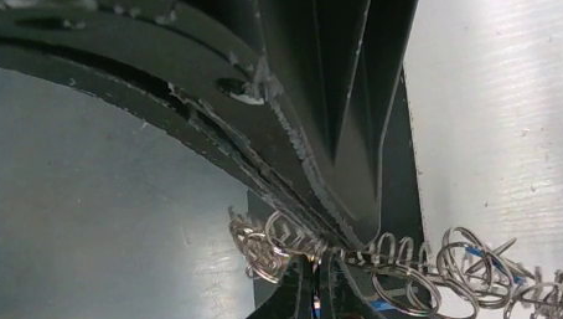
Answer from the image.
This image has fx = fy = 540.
Question: Let me know the depth of point (244, 57).
Answer: 7.9 cm

Question: Distance of point (165, 169) from the lens?
Answer: 44.1 cm

Question: distance camera point (16, 302)
Answer: 49.7 cm

Question: Does the camera see point (6, 11) from a shorter distance than point (57, 142)? Yes or no?
Answer: Yes

Question: Using depth, how far is point (6, 11) from point (57, 142)?
Answer: 48.2 cm

Question: Estimate how far point (244, 57) lies from point (141, 301) in the physical scene.
Answer: 39.1 cm

Question: I need to know which is nearer the camera, point (139, 62) or point (141, 301).
Answer: Point (139, 62)

